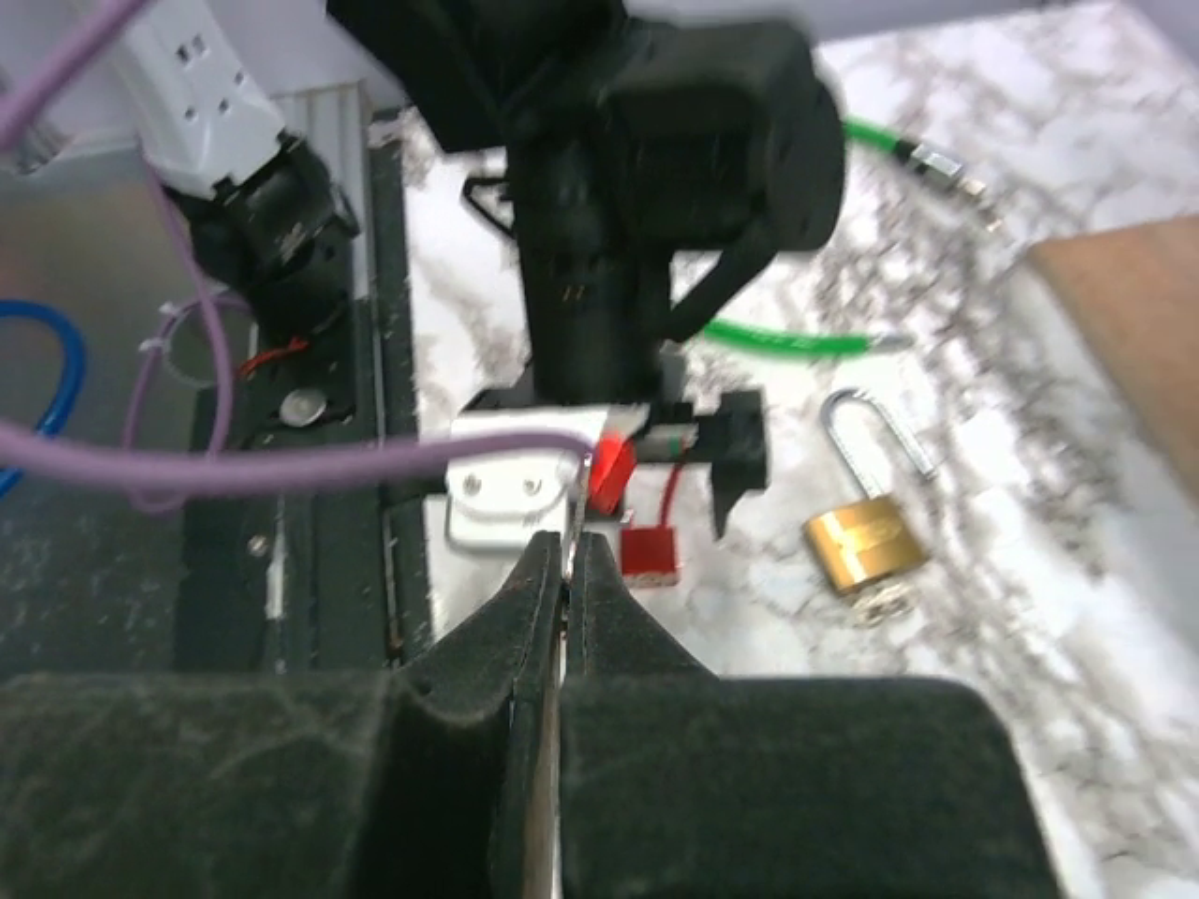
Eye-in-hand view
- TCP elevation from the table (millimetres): 269
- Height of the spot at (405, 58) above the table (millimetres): 279
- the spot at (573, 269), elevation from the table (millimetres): 211
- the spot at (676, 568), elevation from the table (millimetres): 17
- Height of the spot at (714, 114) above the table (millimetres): 276
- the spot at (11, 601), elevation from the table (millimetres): 0
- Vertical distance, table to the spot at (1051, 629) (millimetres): 0
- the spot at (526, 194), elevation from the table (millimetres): 233
